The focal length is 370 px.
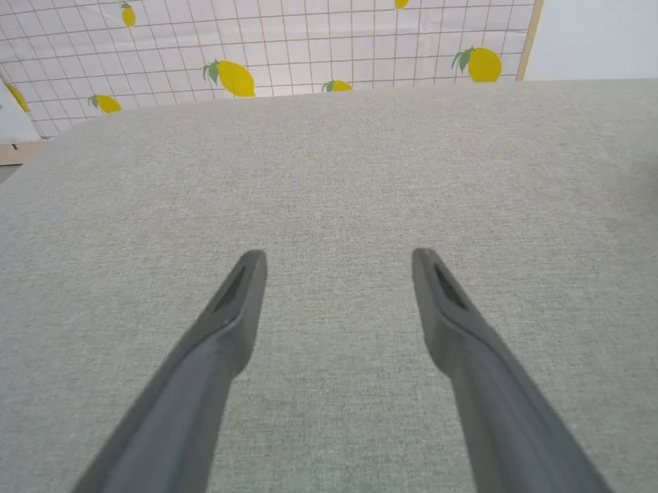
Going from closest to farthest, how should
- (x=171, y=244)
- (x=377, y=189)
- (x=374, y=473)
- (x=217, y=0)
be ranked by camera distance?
(x=374, y=473)
(x=171, y=244)
(x=377, y=189)
(x=217, y=0)

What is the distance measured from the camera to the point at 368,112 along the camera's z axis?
361mm

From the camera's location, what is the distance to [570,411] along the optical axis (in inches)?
6.30

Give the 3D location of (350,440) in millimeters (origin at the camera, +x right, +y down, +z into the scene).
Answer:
(9, 82, 159)

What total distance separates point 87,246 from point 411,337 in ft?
0.720

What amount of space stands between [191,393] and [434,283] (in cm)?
6.7

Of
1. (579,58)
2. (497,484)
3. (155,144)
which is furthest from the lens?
(579,58)

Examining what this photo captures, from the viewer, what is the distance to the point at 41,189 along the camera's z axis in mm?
315

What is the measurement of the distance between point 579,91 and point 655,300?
28.2 centimetres

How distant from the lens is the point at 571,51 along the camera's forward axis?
1.016 metres

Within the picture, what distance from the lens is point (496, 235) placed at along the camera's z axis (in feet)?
0.742

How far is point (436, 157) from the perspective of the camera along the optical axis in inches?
11.27

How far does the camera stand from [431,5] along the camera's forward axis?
780 mm

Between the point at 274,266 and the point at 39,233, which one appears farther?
the point at 39,233

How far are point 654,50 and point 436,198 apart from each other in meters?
1.253

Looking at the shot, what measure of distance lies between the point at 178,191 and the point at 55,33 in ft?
2.789

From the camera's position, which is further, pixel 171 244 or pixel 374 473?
pixel 171 244

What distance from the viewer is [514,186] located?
0.841 ft

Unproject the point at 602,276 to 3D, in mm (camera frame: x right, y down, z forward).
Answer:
(148, 16, 202)

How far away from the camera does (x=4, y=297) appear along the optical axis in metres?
0.226

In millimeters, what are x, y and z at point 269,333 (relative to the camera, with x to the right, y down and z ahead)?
(-31, 45, 193)

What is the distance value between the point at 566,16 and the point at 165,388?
1276mm

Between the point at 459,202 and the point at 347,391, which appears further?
the point at 459,202
